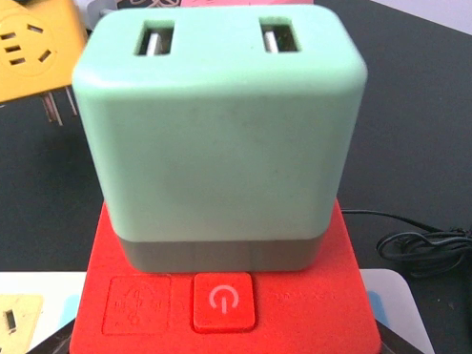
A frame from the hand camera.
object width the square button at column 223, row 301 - 0.01m
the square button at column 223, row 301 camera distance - 0.07m
